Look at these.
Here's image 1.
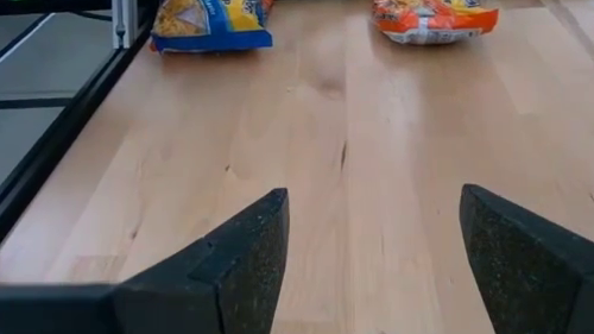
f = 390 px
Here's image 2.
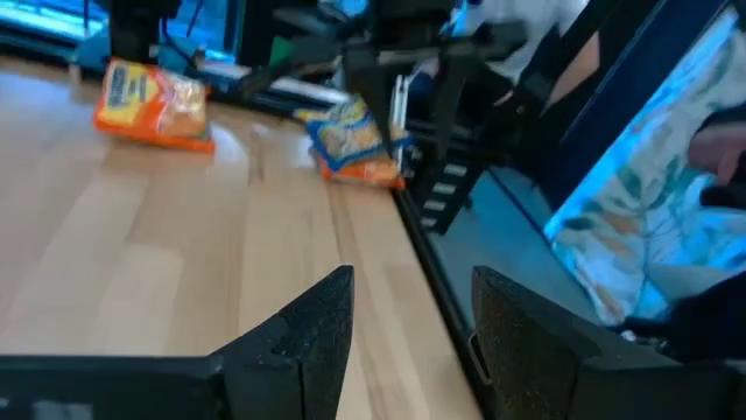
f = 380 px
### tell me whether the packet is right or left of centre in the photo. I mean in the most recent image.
left

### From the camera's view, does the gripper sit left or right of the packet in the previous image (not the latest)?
left

